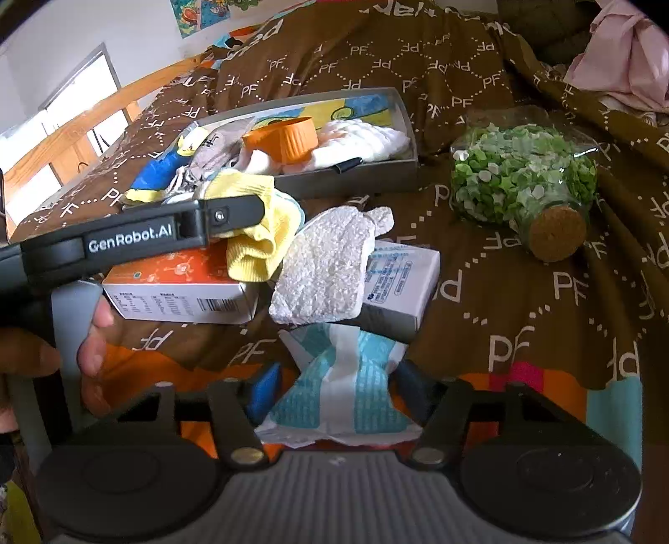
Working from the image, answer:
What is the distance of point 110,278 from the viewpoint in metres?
0.198

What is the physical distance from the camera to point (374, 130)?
0.925 feet

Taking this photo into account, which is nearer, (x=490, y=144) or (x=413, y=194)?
(x=490, y=144)

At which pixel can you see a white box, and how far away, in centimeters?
(397, 276), 18.3 centimeters

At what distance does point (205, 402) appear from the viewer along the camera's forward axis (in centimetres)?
8.2

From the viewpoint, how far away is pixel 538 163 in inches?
7.17

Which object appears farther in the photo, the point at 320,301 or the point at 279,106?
the point at 279,106

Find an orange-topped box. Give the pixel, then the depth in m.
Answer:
[180, 285], 0.195 m

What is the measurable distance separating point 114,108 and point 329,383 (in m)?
0.813

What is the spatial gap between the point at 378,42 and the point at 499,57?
0.223m

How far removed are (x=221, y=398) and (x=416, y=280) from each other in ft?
0.432

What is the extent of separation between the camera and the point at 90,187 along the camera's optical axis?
12.15 inches

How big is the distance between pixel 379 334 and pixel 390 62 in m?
0.485

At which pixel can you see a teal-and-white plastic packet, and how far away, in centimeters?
(339,402), 11.9 centimeters

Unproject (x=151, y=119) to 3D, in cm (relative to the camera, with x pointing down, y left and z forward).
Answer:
(-34.1, 37.4, 46.5)

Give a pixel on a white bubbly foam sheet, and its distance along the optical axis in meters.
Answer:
(322, 268), 0.177 meters

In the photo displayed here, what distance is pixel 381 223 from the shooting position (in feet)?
0.638

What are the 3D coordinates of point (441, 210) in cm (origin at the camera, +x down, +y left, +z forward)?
(-6.6, -8.5, 24.1)

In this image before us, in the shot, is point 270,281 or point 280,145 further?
point 280,145

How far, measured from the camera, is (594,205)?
0.619 feet

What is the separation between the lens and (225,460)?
0.175 ft
